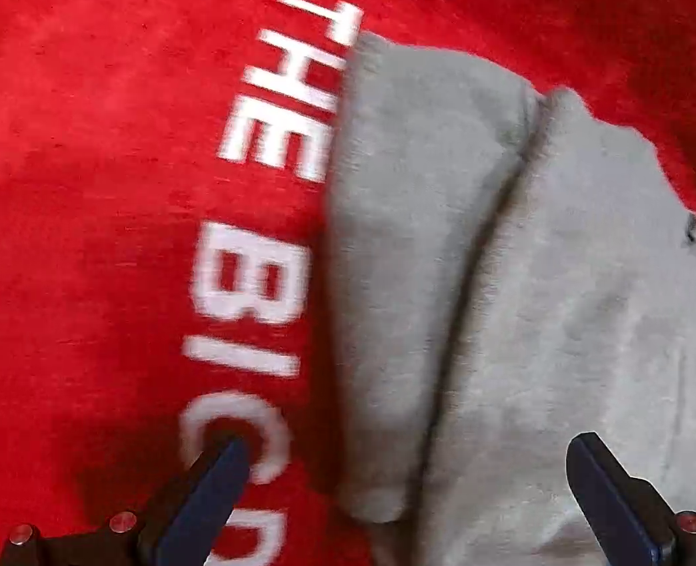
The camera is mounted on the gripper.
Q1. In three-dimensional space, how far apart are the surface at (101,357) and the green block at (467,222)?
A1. can't see any green block

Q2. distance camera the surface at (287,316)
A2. 12.9 cm

